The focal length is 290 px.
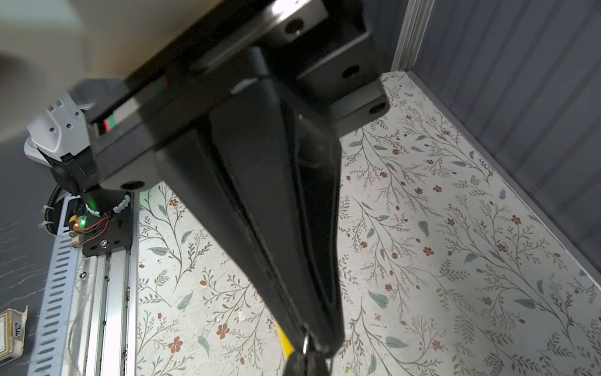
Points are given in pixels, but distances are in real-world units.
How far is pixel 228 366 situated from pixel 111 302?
0.655 ft

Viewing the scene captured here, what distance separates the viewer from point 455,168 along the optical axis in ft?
2.033

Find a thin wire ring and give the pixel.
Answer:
[305,346]

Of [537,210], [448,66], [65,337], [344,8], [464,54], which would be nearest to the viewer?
[344,8]

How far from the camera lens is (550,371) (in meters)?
0.386

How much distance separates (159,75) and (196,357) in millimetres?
397

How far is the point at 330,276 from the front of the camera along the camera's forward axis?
4.10 inches

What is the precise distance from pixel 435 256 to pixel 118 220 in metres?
0.544

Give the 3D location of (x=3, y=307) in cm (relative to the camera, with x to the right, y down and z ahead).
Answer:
(-42.5, 16.2, 42.5)

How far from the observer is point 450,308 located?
0.437 metres

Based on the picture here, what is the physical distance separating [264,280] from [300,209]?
2.4 centimetres

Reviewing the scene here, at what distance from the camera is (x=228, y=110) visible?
8.3 centimetres

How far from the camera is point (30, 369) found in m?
0.378

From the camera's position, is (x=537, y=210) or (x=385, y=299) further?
(x=537, y=210)

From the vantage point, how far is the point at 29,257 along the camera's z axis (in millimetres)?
475

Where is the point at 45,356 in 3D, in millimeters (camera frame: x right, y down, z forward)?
(-335, 209, 387)

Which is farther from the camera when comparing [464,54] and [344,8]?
[464,54]

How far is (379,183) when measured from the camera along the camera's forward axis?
1.929 feet
